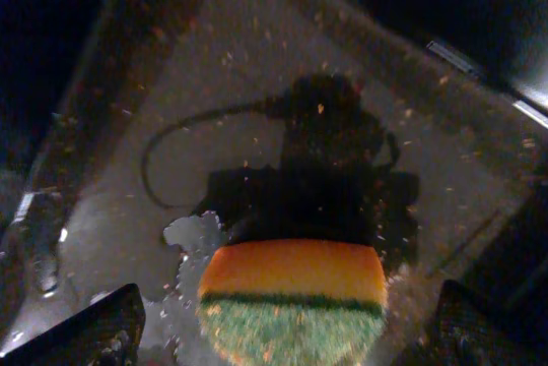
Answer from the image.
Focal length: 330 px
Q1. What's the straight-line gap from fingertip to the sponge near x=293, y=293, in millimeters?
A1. 3

